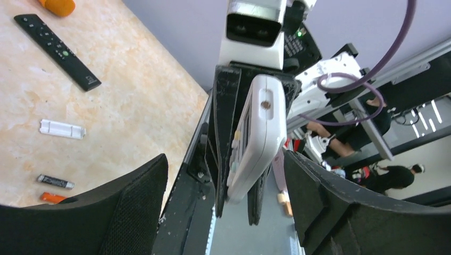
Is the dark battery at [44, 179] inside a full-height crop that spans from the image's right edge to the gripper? no
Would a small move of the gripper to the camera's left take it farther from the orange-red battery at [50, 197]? no
